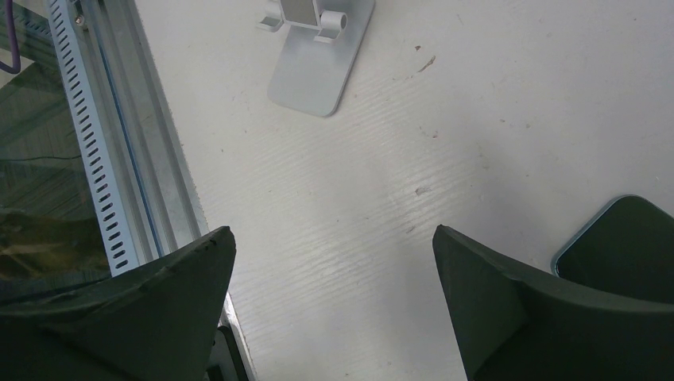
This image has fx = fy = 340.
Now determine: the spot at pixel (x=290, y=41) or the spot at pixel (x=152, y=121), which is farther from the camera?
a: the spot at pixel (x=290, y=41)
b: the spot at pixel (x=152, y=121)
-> b
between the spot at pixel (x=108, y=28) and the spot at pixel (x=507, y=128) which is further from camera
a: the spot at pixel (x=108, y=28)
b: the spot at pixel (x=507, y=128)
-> a
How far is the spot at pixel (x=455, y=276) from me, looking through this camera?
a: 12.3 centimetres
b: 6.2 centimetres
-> a
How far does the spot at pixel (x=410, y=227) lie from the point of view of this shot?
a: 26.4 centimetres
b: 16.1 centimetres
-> a
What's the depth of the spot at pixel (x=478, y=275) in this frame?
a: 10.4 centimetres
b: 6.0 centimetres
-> a
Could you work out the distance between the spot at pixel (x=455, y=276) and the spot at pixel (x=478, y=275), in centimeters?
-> 2.0 centimetres
